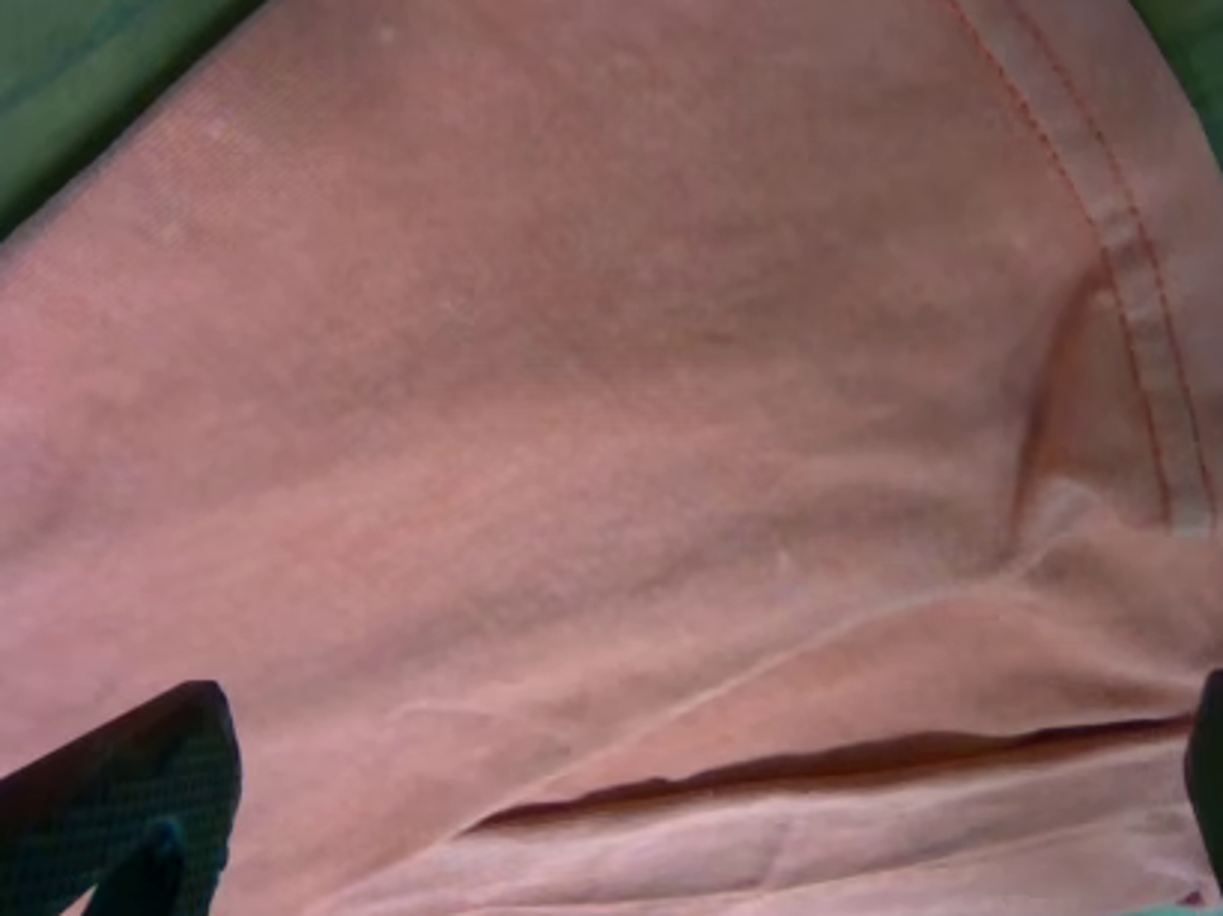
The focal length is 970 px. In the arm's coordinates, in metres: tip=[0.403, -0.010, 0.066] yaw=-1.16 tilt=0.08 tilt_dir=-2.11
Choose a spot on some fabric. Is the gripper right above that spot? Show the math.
Fabric: at (610, 392)
Where the gripper would land: (684, 390)
Error right in the picture ~ -0.012 m
Error up in the picture ~ 0.000 m
Picture right, in the arm's axes = (cos(yaw), sin(yaw)) = (cos(-1.16), sin(-1.16)) = (0.399, -0.917)
Picture up, in the arm's axes = (-sin(yaw), cos(yaw)) = (0.917, 0.399)
Move = error right * picture right + error up * picture up = -0.012 * (0.399, -0.917) + 0.000 * (0.917, 0.399) = (-0.005, 0.011) m
New position = tip + move = (0.403, -0.010) + (-0.005, 0.011) = (0.398, 0.001) m
Length of the move = sqrt((-0.005)**2 + 0.011**2) = 0.012 m
Lined up (within 0.02 m)? 0.012 < 0.02, so yes
